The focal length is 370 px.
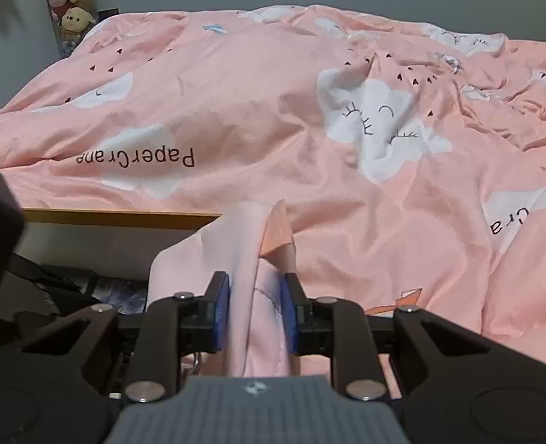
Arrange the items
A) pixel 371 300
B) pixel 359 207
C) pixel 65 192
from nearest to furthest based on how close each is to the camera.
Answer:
1. pixel 371 300
2. pixel 359 207
3. pixel 65 192

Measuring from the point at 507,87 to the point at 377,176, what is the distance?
439 mm

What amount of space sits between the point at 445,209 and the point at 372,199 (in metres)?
0.083

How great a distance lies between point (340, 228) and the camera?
1.242 feet

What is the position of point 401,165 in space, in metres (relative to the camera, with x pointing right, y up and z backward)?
(0.165, 0.070, -0.460)

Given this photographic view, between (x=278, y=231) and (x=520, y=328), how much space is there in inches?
9.18

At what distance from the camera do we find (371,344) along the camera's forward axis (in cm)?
7.7

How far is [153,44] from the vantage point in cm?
72.4

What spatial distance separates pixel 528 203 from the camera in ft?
1.163

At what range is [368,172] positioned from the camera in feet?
1.481

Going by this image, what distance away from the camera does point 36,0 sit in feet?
4.736

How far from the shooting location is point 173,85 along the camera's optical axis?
19.06 inches

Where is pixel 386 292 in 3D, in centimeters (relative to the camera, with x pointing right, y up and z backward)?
(9.7, -6.1, -30.9)

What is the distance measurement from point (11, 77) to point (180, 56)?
58.81 inches

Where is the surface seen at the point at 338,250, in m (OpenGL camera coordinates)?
(0.062, -0.027, -0.354)

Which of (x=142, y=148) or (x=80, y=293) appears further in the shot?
(x=142, y=148)

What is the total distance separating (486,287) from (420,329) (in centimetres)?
26.5

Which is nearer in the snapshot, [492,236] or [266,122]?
[492,236]

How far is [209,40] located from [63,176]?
0.314m

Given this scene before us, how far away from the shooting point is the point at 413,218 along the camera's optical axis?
39.7 cm

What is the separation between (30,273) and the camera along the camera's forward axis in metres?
0.219

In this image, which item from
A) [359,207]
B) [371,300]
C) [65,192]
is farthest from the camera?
[65,192]

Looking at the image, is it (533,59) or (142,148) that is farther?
(533,59)
